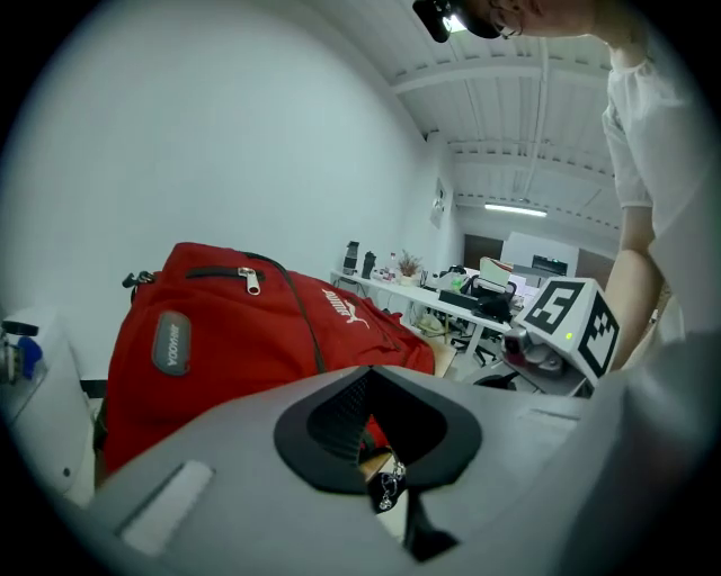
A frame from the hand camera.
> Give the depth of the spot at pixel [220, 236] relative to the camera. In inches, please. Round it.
26in from the camera.
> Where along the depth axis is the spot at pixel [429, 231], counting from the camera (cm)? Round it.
The spot at pixel [429, 231] sits about 199cm away.
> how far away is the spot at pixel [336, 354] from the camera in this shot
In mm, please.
171mm from the camera.
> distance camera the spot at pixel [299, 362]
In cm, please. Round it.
Roughly 12cm.
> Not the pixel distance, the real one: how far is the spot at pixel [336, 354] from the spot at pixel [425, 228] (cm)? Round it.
Roughly 200cm in a straight line.
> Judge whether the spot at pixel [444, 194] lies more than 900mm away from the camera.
yes
